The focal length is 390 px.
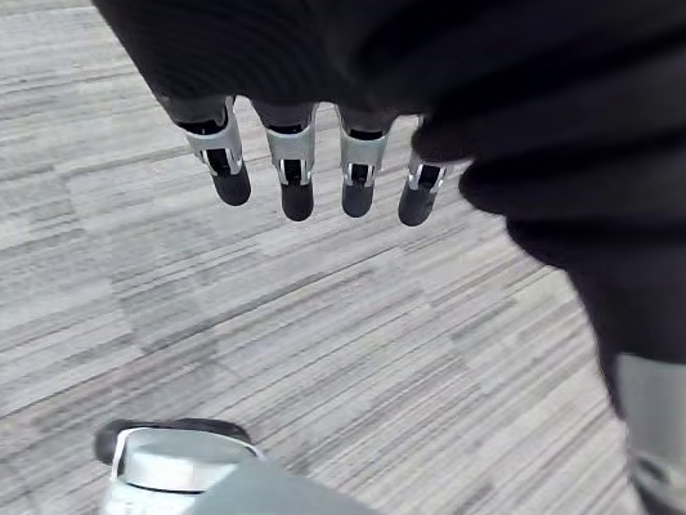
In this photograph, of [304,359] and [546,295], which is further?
[546,295]

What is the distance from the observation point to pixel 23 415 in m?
0.477

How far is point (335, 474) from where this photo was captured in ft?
1.787

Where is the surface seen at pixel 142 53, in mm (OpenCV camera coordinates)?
(-36, -37, 73)

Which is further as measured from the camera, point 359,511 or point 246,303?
point 246,303

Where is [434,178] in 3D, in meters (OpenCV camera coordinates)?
(0.043, -0.037, 0.181)

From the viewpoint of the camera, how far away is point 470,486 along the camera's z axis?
0.589m

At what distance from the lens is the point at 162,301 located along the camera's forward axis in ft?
1.836

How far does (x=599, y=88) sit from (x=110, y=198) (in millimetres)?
649

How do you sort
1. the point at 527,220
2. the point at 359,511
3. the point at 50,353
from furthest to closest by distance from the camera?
the point at 50,353
the point at 359,511
the point at 527,220

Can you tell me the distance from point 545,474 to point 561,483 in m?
0.036

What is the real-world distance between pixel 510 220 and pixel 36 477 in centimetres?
60.0

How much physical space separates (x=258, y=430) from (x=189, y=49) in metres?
0.551

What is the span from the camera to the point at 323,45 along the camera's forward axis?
6.2 cm

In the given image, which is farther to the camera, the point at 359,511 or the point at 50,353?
the point at 50,353

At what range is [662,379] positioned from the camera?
87mm

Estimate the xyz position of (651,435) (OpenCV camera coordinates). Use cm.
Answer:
(8.3, 4.8, 9.7)

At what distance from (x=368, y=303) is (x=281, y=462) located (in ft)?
0.877

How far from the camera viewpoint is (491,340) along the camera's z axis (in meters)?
0.689

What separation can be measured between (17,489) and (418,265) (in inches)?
24.29

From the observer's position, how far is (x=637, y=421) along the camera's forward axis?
0.325 feet

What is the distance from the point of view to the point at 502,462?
616 mm

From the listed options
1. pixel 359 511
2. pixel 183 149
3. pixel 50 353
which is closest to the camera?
pixel 359 511
